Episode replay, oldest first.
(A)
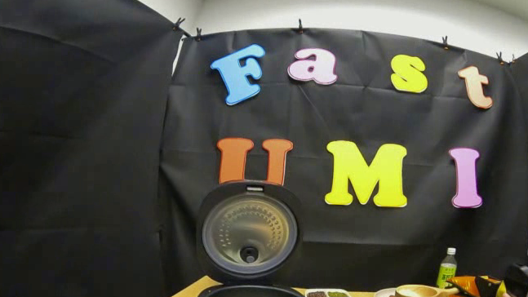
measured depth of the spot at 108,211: 33.7 inches
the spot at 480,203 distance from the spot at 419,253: 15.9 inches
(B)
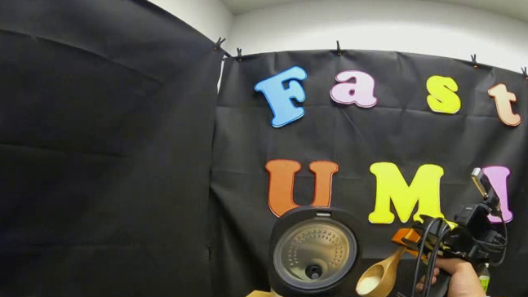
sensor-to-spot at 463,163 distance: 37.9 inches
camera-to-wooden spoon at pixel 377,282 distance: 14.2 inches
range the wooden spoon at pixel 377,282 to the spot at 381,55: 51.4 inches
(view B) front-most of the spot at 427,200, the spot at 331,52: The spot at 427,200
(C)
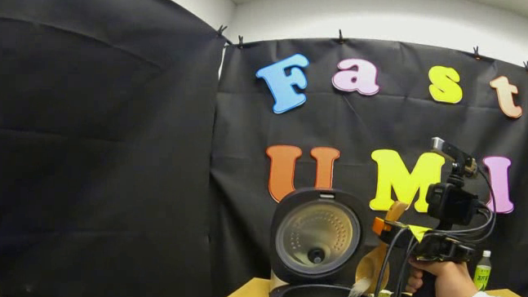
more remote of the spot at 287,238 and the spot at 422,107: The spot at 422,107
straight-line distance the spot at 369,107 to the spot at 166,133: 36.0 inches
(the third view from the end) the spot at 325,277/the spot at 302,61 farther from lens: The spot at 302,61
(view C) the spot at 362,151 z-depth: 43.8 inches
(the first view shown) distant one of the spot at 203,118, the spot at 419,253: The spot at 203,118
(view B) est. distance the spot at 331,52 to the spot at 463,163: 37.4 inches
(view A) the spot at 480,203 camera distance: 33.7 inches
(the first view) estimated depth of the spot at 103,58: 33.9 inches
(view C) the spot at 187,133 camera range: 44.4 inches
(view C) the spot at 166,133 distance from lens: 40.6 inches
